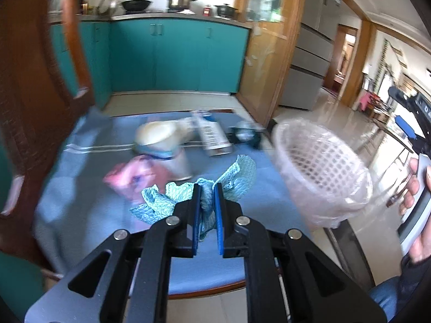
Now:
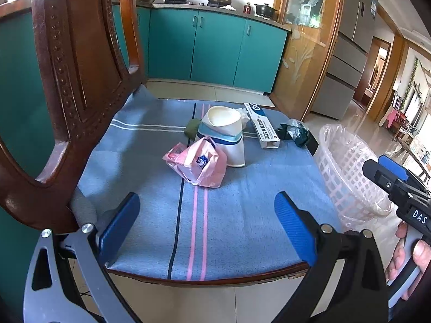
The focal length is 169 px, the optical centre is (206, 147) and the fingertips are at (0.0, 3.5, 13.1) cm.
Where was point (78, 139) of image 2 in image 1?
[31, 171]
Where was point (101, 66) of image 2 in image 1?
[46, 97]
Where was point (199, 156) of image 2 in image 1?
[134, 176]
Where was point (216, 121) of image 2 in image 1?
[151, 138]
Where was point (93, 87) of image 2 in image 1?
[40, 120]
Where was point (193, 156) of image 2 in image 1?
[128, 176]
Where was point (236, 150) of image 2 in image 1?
[177, 164]
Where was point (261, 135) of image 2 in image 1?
[206, 143]
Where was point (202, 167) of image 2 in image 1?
[138, 186]
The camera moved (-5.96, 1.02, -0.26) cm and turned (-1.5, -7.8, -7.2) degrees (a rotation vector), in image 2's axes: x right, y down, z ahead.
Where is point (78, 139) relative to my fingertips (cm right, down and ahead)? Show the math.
Match in image 1: (31, 171)
Lens distortion: too large to triangulate
Depth by eye ≈ 15.9 cm
Right of the camera ≈ -15.3 cm
Down from the camera ≈ -0.9 cm
Offset = (right, down, depth) - fingertips = (-15.3, -0.9, 15.9) - (0.0, 3.5, 13.1) = (-15.3, -4.4, 2.8) cm
Between the fingers? no
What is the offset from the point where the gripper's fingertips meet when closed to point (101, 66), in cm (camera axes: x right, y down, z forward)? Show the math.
Match in image 1: (46, 97)
Lens distortion: too large to triangulate
Depth by eye ≈ 20.2 cm
Right of the camera ≈ -16.2 cm
Down from the camera ≈ -12.6 cm
Offset = (right, down, depth) - fingertips = (-16.2, -12.6, 20.2) - (0.0, 3.5, 13.1) = (-16.2, -16.1, 7.1) cm
Between the fingers? no
